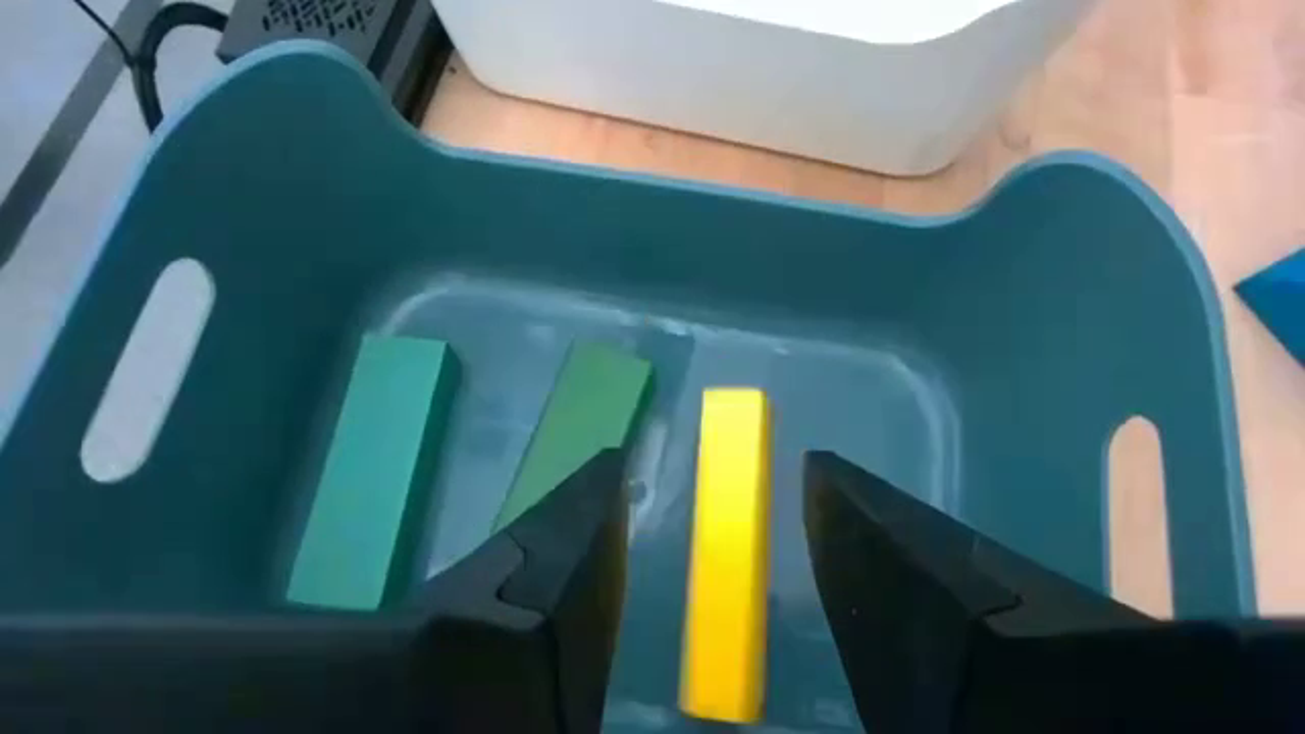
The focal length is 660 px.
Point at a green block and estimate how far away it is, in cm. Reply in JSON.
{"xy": [351, 573], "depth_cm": 16.5}
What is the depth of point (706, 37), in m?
0.18
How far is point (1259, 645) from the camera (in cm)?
3.4
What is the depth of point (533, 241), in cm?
18.9
